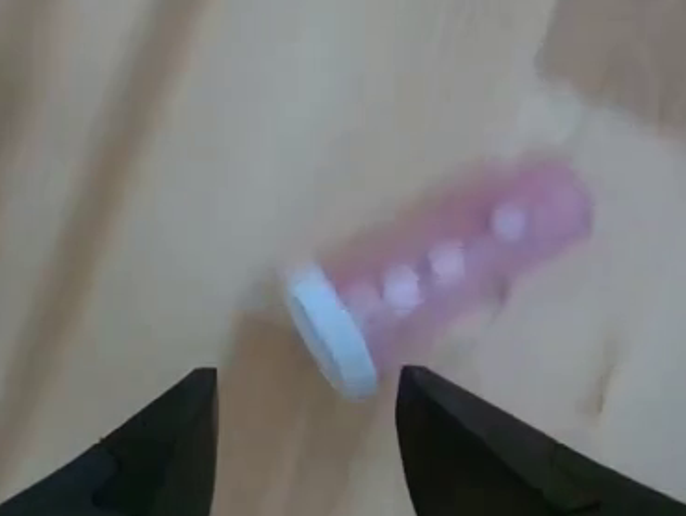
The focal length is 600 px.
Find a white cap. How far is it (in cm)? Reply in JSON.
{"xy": [330, 333], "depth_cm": 12.3}
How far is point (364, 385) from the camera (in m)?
0.126
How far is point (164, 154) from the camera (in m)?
0.134
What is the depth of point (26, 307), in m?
0.133
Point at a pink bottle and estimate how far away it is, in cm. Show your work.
Pixel: (425, 268)
Edge pixels: (414, 210), (470, 310)
Size in the image = √((470 - 414)² + (310 - 210)²) = 115 px
Real size ≈ 2.7 cm
Depth = focal length · real size / size in the image = 600 · 2.7 / 115 = 14.1 cm
